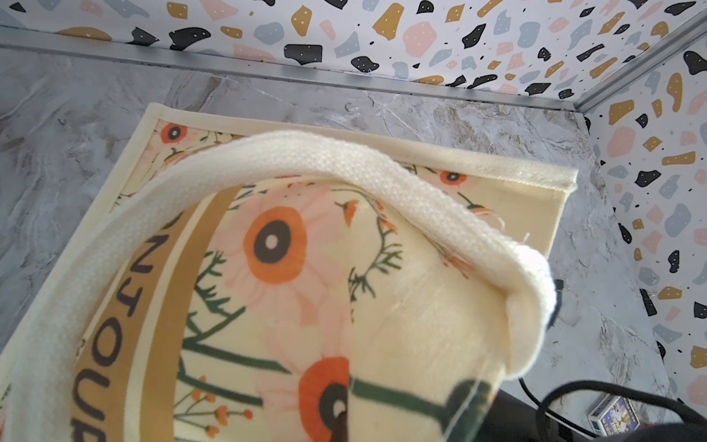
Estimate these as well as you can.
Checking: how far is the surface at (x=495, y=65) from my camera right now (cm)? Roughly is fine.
It's about 59 centimetres away.
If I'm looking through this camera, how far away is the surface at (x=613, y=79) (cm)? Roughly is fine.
Maybe 69 centimetres.
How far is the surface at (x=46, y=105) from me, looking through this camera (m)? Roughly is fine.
Estimated at 0.35 metres.
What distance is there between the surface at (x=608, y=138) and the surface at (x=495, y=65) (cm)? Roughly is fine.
The distance is about 38 centimetres.
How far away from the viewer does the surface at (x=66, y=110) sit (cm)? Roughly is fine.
36 centimetres.
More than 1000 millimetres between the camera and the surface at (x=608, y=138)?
No.
